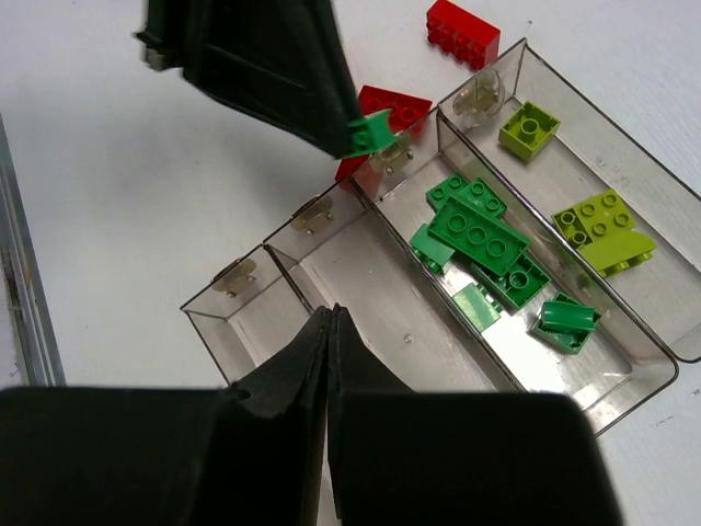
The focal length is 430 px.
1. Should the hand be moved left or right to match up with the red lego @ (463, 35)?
right
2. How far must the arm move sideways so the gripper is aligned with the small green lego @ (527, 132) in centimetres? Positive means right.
14.6
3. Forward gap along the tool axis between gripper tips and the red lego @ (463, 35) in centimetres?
29.3
